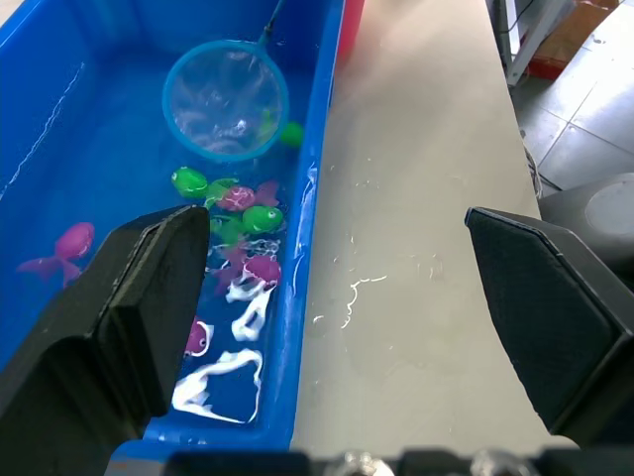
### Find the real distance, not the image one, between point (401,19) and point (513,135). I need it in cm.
19 centimetres.

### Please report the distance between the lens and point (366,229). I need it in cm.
27 centimetres.

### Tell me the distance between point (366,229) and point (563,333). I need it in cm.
21 centimetres.

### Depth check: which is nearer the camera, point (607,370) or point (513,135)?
Point (607,370).

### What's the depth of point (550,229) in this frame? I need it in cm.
7 centimetres.

